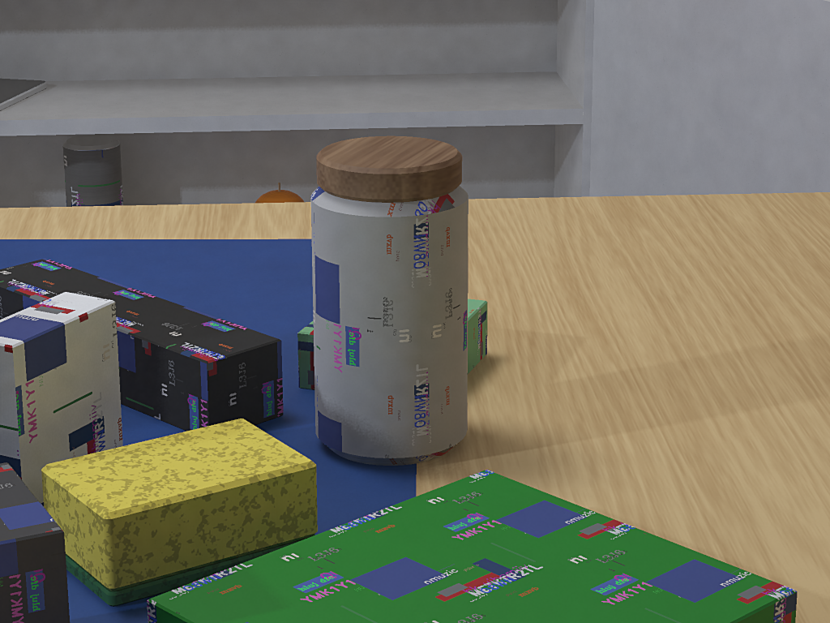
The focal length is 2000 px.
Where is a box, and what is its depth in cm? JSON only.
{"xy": [167, 350], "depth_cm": 92.4}
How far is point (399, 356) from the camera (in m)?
0.866
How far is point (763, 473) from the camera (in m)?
0.879
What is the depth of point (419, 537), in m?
0.756
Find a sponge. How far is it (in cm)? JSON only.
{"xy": [179, 508], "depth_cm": 76.1}
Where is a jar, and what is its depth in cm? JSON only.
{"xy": [390, 299], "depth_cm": 85.8}
